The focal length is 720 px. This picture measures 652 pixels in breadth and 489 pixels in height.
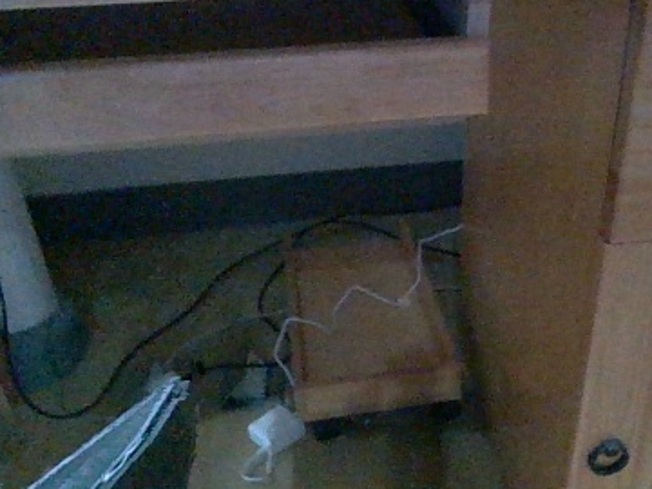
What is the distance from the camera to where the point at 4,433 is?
122.5 centimetres

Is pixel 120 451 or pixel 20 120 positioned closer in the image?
pixel 120 451

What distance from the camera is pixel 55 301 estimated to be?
4.394ft

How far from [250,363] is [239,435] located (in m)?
0.17

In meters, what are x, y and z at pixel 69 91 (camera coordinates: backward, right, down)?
(-0.432, -0.144, -0.087)

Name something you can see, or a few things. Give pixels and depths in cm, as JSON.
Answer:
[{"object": "small round knob", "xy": [605, 457], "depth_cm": 67.3}]

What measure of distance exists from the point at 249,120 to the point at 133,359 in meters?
1.00

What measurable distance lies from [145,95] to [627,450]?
1.777ft

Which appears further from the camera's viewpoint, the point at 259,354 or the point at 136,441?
the point at 259,354

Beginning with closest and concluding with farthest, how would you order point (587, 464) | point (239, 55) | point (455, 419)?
point (239, 55)
point (587, 464)
point (455, 419)

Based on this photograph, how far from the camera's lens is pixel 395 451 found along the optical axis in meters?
1.08

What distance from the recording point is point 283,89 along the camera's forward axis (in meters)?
0.43

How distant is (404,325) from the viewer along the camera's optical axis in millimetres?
1219

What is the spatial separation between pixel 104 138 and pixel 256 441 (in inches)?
30.60

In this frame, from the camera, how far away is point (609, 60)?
0.50 metres

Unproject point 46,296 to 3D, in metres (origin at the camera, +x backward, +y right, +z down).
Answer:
(-1.312, -0.476, 0.089)

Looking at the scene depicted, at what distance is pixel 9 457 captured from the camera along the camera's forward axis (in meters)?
1.18

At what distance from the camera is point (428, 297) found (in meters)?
1.27
